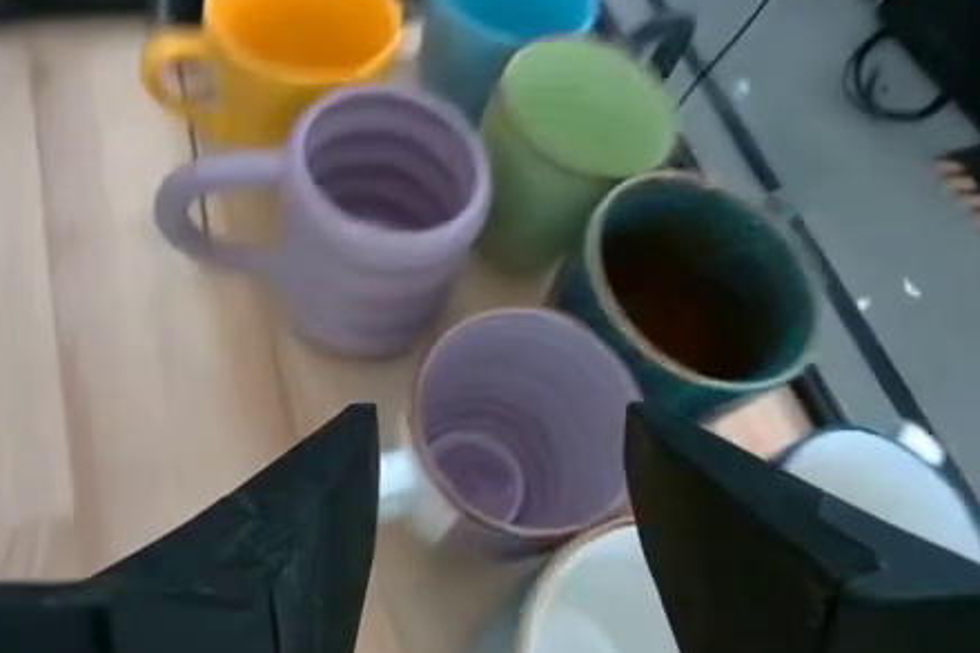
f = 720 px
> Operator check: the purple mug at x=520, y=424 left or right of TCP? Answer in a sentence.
I'm going with right.
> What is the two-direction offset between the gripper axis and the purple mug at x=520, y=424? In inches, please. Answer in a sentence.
Move 0.8 inches right and 3.7 inches down.
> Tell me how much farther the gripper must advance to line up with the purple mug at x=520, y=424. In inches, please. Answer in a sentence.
That'd be 6.5 inches.
